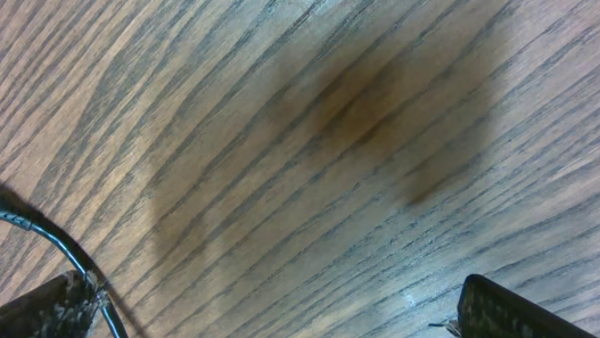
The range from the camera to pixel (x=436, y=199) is 0.12 meters.
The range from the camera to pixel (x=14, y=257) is 0.15 meters.
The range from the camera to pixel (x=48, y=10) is 0.12 meters.
